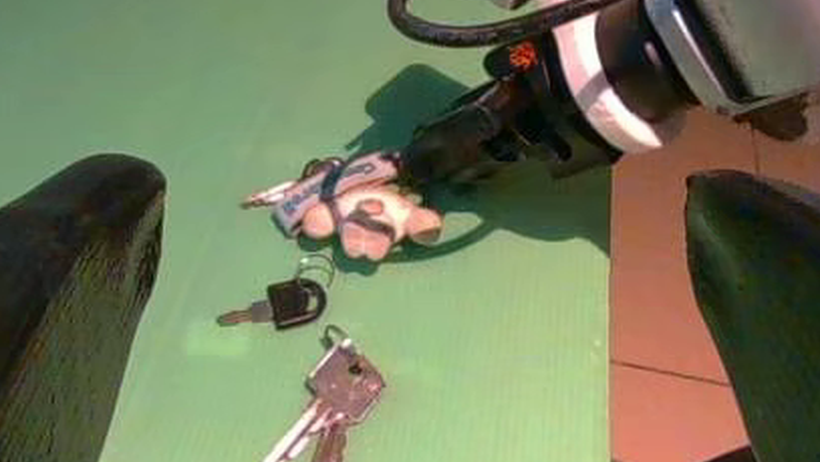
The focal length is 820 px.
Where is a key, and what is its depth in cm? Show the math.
Location: (297, 301)
Edge pixels: (221, 324), (325, 293)
Span in pixels = √((325 − 221)² + (324 − 293)²) = 109 px
Real span ≈ 4.0 cm
Distance from the camera = focal length × real span / span in pixels = 820 × 4.0 / 109 = 30.1 cm
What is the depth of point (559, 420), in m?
0.281
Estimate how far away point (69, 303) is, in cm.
7.1
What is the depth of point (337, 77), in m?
0.400
